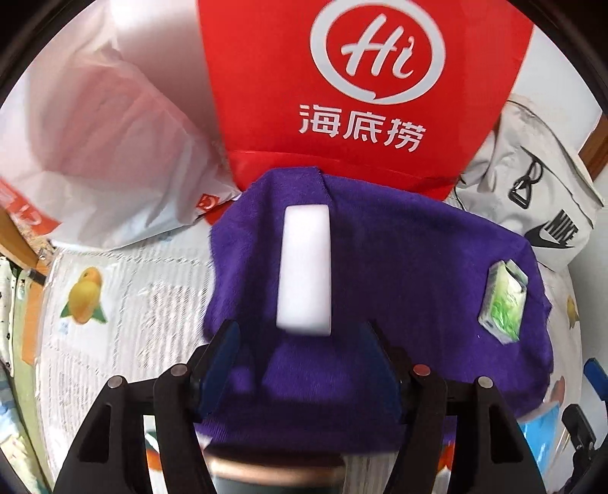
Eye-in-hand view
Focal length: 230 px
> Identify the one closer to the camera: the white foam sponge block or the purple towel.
The white foam sponge block.
